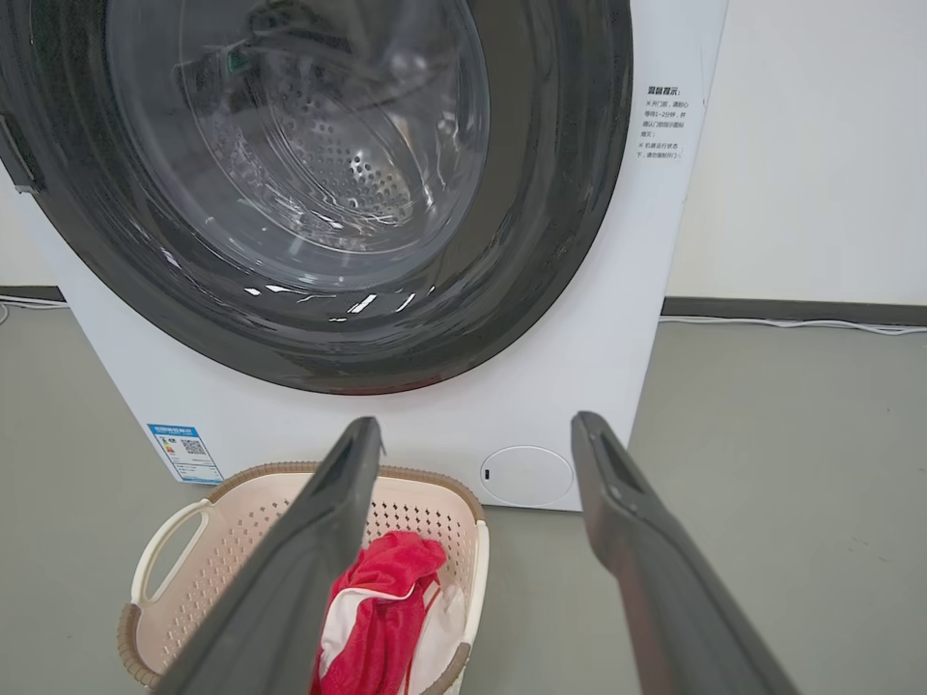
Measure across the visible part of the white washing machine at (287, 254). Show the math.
Physical size ≈ 60.9 cm
Edges: (46, 254), (671, 254)
Size in pixels = 671 - 46 = 625 px
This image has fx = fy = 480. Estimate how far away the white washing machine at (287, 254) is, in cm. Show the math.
Depth = focal length × physical size / size in pixels = 480 × 60.9 / 625 = 46.8 cm
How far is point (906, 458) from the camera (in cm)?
68.8
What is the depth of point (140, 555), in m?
0.63
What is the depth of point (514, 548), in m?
0.61
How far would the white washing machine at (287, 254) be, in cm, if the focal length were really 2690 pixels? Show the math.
Depth = focal length × physical size / size in pixels = 2690 × 60.9 / 625 = 262.1 cm
